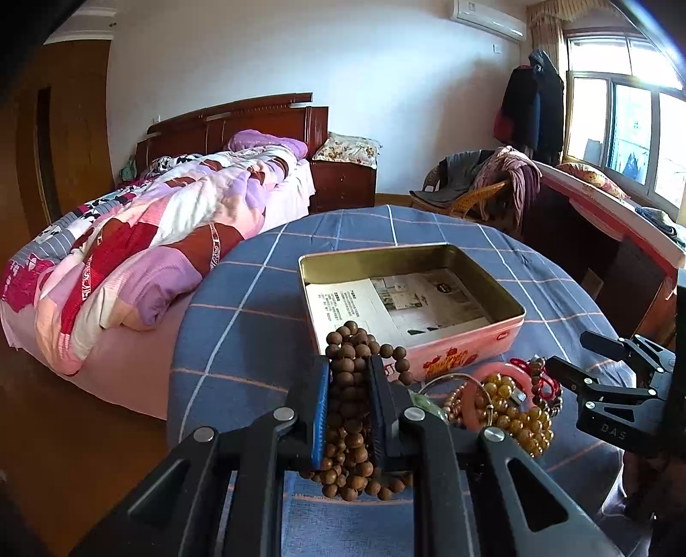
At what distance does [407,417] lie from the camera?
2.80 inches

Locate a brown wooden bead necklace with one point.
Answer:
[350, 407]

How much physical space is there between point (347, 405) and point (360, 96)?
8.187 ft

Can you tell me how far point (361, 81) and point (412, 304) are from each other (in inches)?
93.73

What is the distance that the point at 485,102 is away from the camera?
1.731 metres

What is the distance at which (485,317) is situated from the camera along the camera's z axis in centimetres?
26.6

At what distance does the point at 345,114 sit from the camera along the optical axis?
1940 millimetres

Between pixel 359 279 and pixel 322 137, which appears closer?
pixel 359 279

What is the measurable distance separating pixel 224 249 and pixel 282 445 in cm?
59.8

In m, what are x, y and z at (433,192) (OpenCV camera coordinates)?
(0.495, -0.585, 1.359)

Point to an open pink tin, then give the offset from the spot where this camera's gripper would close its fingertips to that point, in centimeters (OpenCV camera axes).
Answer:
(472, 339), offset (10.2, 0.0, 6.3)

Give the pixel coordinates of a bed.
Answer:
(150, 223)

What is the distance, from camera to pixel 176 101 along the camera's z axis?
67.06 inches

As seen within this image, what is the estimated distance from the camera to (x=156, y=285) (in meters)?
0.413

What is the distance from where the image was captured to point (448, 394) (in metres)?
0.194

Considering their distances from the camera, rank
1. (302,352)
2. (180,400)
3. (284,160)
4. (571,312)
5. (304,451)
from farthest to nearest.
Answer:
(284,160) → (571,312) → (302,352) → (180,400) → (304,451)

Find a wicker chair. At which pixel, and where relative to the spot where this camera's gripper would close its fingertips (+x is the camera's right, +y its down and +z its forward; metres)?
(476, 193), offset (0.561, -0.473, 0.844)

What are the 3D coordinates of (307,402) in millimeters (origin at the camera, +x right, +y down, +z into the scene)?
(-12, 34, 79)

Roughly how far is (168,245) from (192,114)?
2324 millimetres

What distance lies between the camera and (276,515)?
0.041 metres

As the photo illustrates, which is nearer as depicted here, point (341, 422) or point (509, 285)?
point (341, 422)

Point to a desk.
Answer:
(609, 223)
